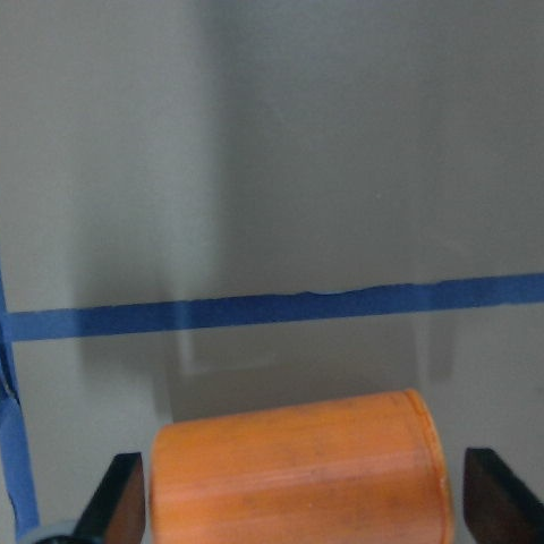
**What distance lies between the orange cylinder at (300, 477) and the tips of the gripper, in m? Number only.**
0.016

